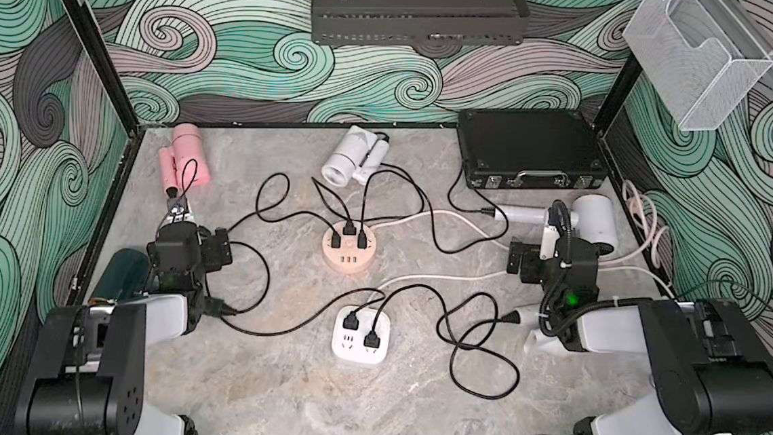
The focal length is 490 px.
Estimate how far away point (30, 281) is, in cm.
88.4
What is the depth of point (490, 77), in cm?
118.0
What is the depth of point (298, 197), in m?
1.095
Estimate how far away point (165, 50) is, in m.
1.111
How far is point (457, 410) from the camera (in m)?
0.815
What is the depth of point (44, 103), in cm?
92.4
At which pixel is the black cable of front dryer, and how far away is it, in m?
(515, 316), 0.891 m
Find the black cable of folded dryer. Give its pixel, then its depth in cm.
(349, 228), 99.0 cm
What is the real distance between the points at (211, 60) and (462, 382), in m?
0.846
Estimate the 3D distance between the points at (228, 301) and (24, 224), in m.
0.384
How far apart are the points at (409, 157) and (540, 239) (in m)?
0.412
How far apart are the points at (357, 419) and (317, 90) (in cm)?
72.1
